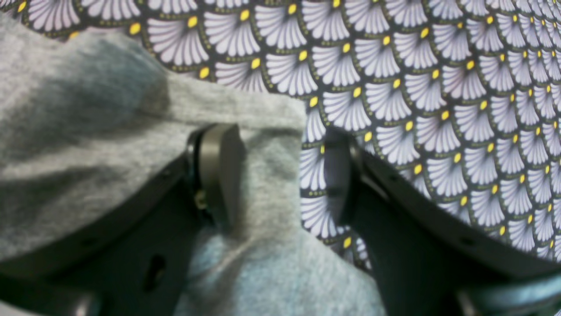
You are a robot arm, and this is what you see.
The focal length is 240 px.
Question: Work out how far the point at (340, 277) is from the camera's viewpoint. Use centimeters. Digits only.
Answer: 11.7

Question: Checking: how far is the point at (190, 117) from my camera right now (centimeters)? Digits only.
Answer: 10.4

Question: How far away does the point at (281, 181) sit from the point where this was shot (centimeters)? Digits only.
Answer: 11.0

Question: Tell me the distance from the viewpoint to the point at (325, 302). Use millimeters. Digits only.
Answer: 111

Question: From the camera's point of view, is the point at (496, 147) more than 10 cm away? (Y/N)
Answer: Y

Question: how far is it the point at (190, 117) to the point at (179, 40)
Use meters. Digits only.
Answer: 0.049

